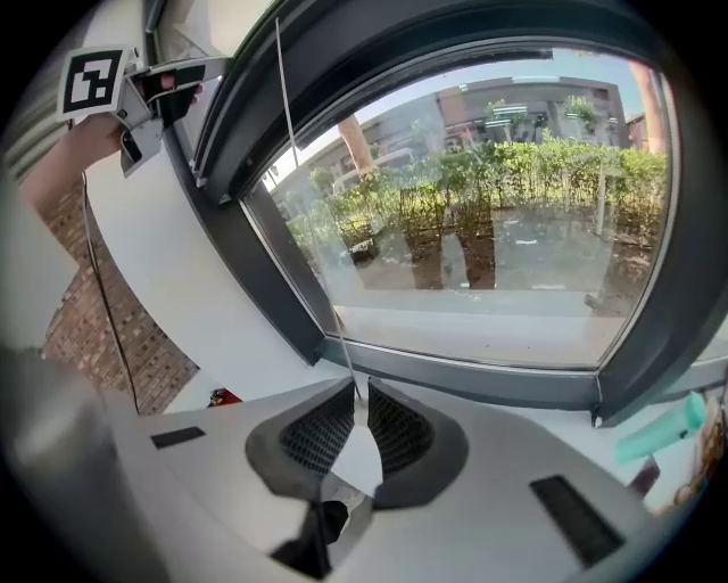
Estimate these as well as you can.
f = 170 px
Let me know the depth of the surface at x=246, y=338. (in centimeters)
44.9 cm
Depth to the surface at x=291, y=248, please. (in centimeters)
49.4 cm
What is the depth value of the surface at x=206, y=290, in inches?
14.2 in
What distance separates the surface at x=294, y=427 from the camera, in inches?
2.1 in
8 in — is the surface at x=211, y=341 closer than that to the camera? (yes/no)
No
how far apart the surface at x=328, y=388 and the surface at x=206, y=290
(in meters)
0.487 m
